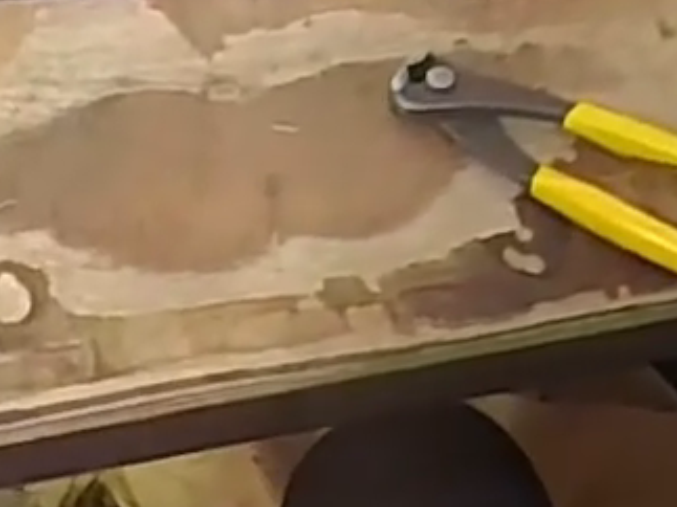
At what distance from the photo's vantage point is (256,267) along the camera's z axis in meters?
0.43

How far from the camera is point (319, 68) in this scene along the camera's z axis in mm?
464

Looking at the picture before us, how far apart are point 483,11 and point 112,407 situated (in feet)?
0.65

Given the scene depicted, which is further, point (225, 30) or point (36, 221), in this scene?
point (225, 30)

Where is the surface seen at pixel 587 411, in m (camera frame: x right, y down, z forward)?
(0.207, 0.131, 1.099)

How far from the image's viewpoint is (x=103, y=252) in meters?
0.42

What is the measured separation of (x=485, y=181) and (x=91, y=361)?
14.3 centimetres

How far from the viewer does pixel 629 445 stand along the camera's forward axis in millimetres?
1085

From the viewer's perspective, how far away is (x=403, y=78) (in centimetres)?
45.0

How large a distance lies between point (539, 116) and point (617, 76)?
0.04 m

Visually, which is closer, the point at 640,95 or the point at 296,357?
the point at 296,357

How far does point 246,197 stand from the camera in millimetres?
442

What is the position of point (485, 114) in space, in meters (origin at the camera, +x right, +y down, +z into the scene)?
(0.050, -0.048, 0.452)

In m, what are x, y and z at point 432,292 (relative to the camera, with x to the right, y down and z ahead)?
(0.030, 0.012, 0.421)

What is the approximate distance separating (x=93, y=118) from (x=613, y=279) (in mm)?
184

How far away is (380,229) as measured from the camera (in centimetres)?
43.5

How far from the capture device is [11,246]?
0.42 metres

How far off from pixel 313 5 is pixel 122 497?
0.67 meters

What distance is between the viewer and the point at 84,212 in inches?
17.08
